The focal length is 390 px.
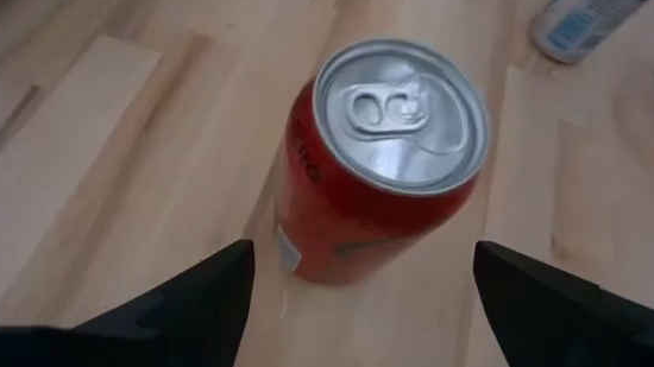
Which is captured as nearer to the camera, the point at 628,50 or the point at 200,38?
the point at 200,38

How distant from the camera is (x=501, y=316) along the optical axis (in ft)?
0.298

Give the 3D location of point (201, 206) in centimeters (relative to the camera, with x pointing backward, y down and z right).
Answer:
(-21.7, 1.3, -7.0)

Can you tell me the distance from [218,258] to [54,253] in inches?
6.10

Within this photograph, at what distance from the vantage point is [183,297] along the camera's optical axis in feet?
0.224

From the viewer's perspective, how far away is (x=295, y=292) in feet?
0.678

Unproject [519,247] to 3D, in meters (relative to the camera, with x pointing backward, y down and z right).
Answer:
(-0.240, 0.041, 0.123)

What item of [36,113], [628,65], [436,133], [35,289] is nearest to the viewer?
[436,133]

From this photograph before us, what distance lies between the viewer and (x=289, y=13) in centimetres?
28.5

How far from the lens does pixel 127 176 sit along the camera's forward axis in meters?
0.217

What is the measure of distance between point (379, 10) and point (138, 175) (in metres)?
0.214

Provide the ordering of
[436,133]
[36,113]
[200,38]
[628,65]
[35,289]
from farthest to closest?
[628,65] → [200,38] → [36,113] → [35,289] → [436,133]

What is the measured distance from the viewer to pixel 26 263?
0.191m

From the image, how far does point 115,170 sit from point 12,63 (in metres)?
0.094

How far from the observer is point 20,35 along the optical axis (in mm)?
241

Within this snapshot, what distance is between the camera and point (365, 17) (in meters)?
0.297

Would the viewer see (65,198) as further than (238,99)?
No

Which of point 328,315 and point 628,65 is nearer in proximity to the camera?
point 328,315

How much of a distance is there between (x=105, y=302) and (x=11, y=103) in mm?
129

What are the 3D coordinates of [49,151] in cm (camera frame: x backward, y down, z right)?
(-21.5, -1.8, -15.3)

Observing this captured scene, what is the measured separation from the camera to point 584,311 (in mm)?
65

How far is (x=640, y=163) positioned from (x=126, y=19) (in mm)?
385

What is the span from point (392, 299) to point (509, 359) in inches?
5.07
